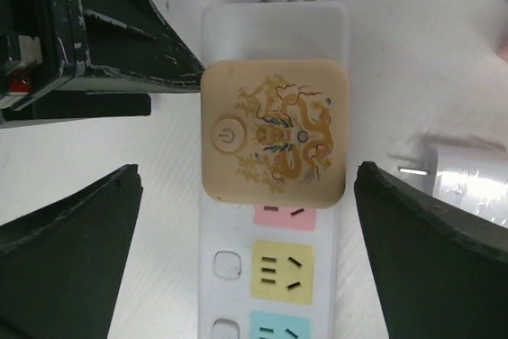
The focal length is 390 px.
In a horizontally flipped, selfie-style version of this photo, is the white adapter at <479, 174> on the left or right?
left

Is it accurate to tell a viewer of this photo that the white adapter at <479, 174> sits on the right side of the beige cube plug at <273, 100>?
yes

